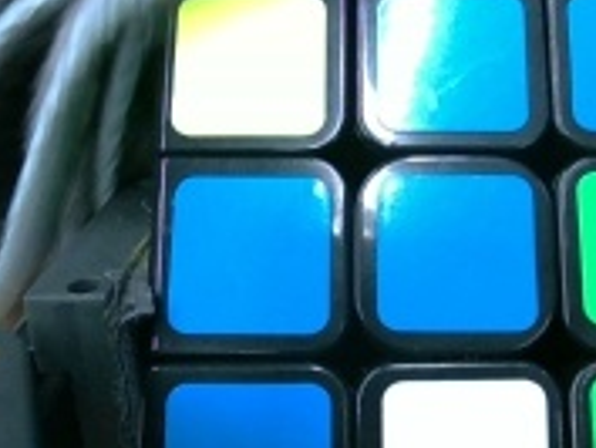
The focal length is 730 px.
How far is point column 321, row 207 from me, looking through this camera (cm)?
8.1 cm.
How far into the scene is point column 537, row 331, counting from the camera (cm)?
7.6 cm.
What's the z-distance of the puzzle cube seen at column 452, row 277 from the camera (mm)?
78 mm.
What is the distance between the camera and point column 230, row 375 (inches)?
3.1 in.
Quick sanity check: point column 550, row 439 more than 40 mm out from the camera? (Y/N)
Y.
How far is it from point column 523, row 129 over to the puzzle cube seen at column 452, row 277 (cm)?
1.9 cm.
